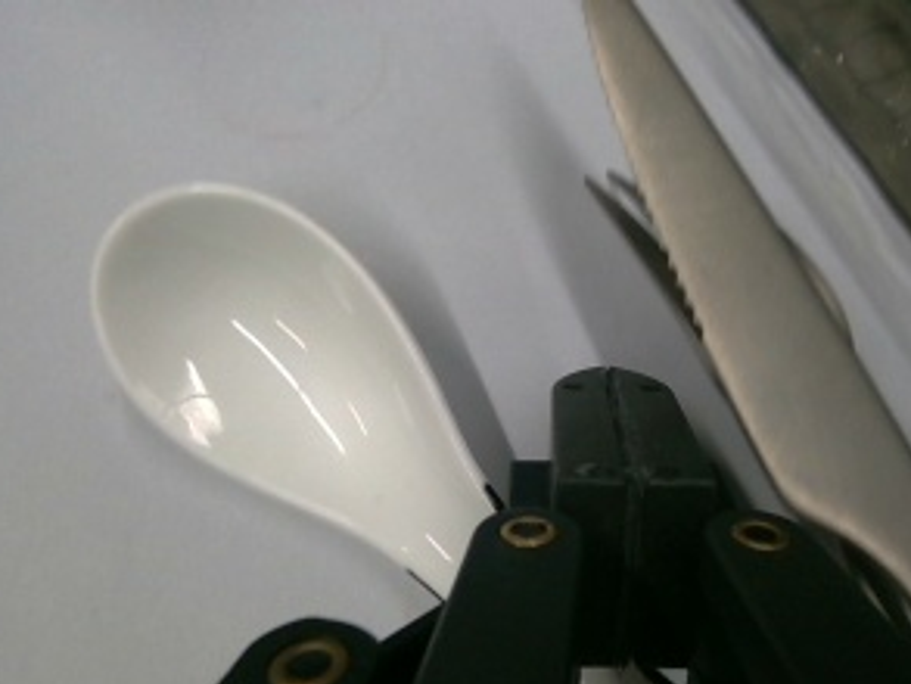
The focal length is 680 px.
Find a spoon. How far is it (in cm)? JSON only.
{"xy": [265, 359], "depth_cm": 11.5}
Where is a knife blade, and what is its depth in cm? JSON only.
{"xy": [809, 408], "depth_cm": 9.3}
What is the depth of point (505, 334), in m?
0.120
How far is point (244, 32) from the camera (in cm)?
14.2
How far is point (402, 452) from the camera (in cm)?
11.2
